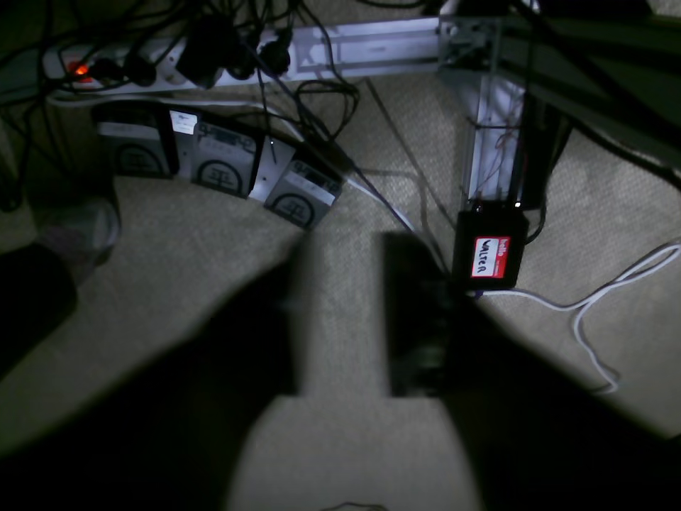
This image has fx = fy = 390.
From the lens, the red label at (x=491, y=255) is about 23.7 inches away.
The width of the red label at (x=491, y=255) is 2.2 inches.
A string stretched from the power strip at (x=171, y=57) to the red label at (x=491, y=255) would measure 20.1 inches.
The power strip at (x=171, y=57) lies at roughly 17.9 inches from the camera.
